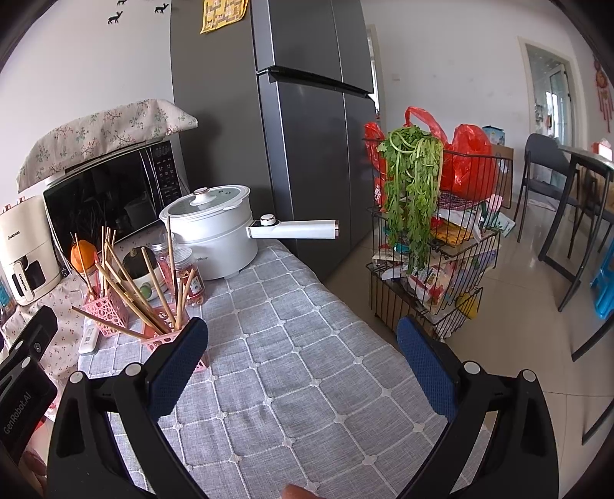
I need the depth offset of pixel (421,117) relative to pixel (405,426), please. Use m. Return JSON. Answer: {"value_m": 0.14}
how far pixel (421,117) from pixel (405,426)
Use m. Return JSON. Answer: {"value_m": 0.50}
please estimate depth for pixel (294,435)
Use m. Return JSON. Answer: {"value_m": 0.23}
Give an estimate of the distance between pixel (354,219) and pixel (367,115). Use m. Return JSON. Answer: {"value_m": 0.54}
From the camera's point of view, which is nearer: pixel (354,219) or pixel (439,156)? Return JSON. Answer: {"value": "pixel (439,156)"}
depth from camera for pixel (436,155)
Use m. Return JSON. Answer: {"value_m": 0.32}
How far from the camera would you say pixel (367,115) is (m)? Return JSON. Answer: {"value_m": 1.01}
What distance is there between pixel (439,156) and pixel (294,435) (m)? Return JSON. Answer: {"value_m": 0.46}
